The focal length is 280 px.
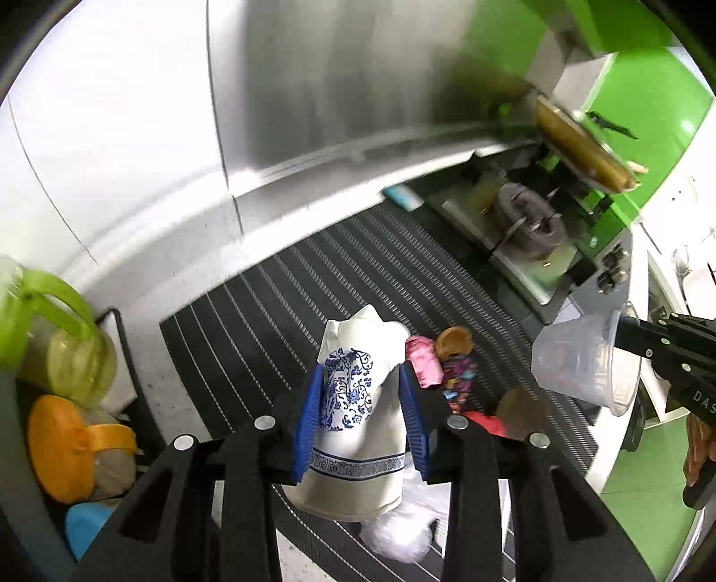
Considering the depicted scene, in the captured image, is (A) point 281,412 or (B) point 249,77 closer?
(A) point 281,412

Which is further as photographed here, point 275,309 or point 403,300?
point 403,300

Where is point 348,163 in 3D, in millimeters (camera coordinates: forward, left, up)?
(304, 15, 168)

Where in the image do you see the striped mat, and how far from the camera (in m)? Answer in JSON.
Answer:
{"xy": [278, 314], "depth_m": 0.244}

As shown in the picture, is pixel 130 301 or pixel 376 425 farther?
pixel 130 301

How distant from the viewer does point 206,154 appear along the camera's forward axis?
0.614 feet

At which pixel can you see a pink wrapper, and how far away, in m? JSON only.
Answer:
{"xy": [423, 363], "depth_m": 0.197}

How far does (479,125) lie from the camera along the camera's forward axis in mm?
418

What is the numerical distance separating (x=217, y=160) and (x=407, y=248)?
0.221m

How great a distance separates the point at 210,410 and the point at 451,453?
0.202 m

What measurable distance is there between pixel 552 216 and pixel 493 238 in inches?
4.93

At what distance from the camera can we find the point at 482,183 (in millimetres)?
366

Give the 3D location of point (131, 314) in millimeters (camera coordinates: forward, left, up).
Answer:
(215, 242, -12)

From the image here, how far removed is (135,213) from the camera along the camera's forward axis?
17.3 cm

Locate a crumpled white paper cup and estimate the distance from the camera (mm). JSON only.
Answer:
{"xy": [354, 403], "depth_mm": 104}

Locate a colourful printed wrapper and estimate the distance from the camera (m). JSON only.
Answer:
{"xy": [459, 381], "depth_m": 0.204}

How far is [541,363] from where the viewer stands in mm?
147

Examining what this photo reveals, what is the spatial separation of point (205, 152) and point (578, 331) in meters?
0.304

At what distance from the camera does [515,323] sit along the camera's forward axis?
277 millimetres

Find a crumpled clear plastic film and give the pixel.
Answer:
(398, 533)

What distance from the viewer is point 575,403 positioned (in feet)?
0.787

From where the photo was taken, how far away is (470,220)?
33.1 centimetres
